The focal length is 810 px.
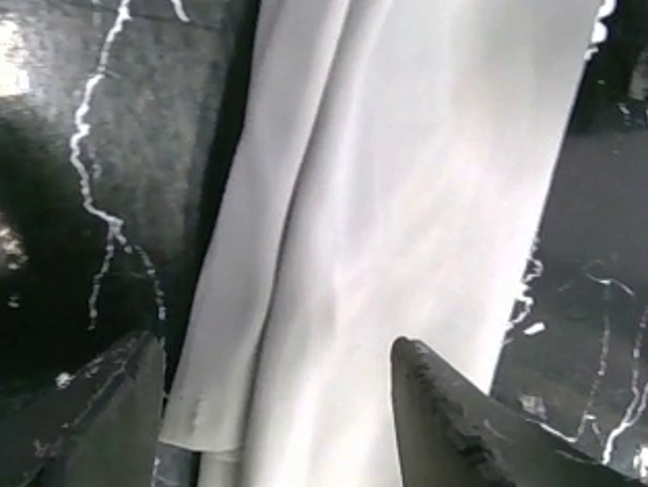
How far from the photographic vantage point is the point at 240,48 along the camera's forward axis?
0.149 meters

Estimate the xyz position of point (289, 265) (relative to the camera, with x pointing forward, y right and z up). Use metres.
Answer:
(0.161, -0.007, -0.004)

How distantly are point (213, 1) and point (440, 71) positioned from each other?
0.163 ft

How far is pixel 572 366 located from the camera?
0.222 metres

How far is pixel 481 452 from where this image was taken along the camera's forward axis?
9.2 cm

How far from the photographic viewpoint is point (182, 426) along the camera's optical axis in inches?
6.25

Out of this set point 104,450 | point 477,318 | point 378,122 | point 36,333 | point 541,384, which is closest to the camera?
point 104,450

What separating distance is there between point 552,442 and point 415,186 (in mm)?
83

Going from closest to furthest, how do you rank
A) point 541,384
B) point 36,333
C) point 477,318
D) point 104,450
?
point 104,450 < point 36,333 < point 477,318 < point 541,384

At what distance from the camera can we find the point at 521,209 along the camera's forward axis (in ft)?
0.617

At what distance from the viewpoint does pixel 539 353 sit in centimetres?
21.4

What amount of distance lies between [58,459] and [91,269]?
6.2 cm

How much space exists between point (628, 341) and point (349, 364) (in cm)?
10.0

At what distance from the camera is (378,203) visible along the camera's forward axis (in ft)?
0.546

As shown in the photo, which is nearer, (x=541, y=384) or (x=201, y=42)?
(x=201, y=42)

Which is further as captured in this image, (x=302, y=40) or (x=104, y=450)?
(x=302, y=40)

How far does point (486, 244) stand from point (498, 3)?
53mm

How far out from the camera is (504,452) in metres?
0.092

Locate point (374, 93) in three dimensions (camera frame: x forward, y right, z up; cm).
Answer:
(16.0, 1.0, 2.9)

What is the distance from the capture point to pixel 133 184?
0.470 feet

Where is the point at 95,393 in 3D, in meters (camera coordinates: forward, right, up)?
(0.108, -0.031, -0.020)

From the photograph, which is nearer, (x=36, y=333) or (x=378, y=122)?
(x=36, y=333)

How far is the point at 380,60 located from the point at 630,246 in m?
0.105
